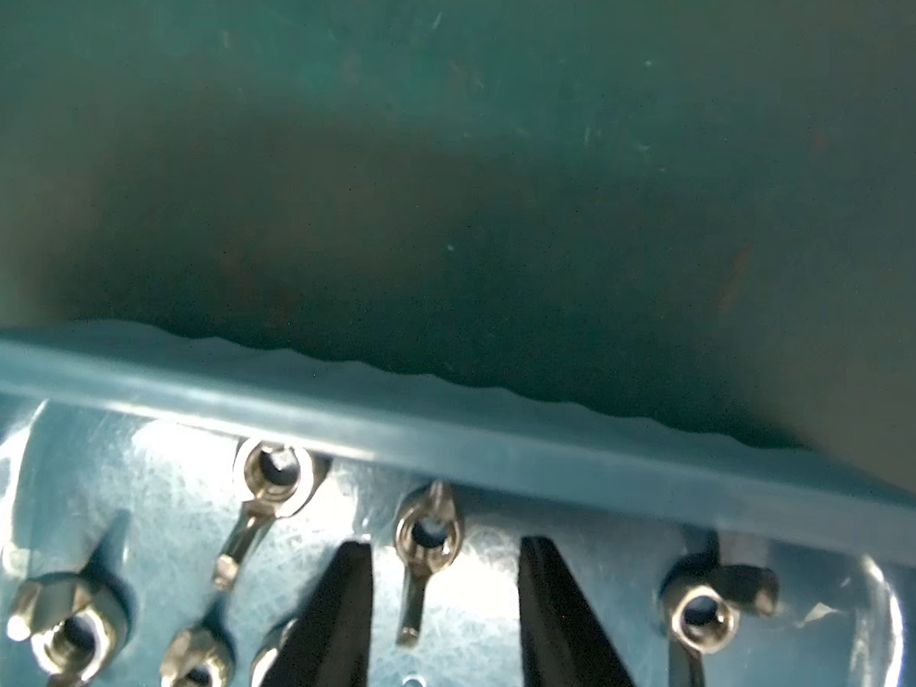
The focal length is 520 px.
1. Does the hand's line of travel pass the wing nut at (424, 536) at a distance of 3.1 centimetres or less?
yes
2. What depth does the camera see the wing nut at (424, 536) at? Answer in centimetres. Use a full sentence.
From the lens, the wing nut at (424, 536) is about 12.4 centimetres away.
